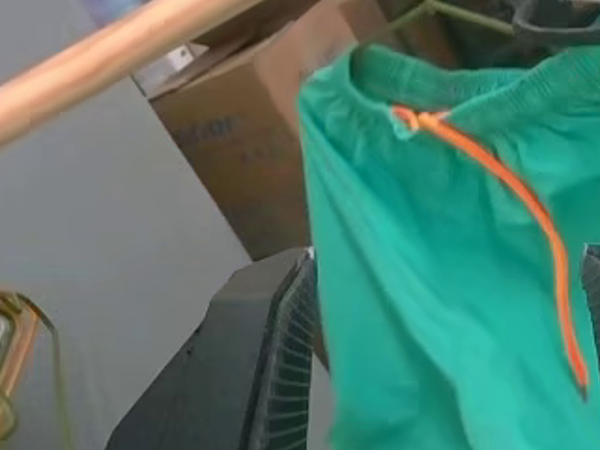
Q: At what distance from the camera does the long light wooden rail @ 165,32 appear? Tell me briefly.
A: Measured from the camera, the long light wooden rail @ 165,32 is 15.0 inches away.
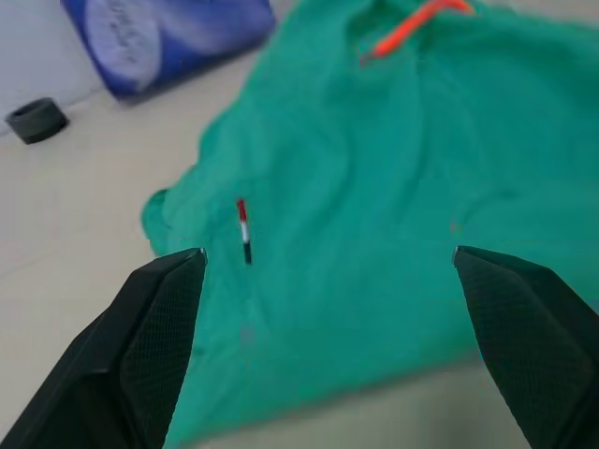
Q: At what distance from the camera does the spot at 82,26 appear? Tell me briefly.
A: Measured from the camera, the spot at 82,26 is 17.6 inches away.
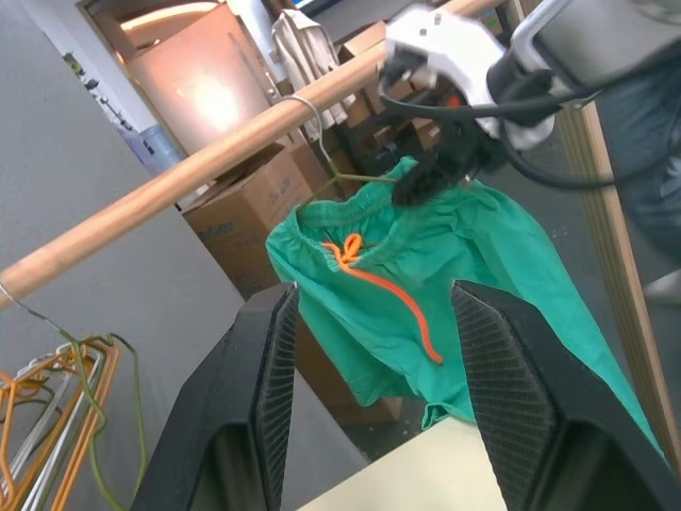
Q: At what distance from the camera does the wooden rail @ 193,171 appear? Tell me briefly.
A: Measured from the camera, the wooden rail @ 193,171 is 13.2 inches away.
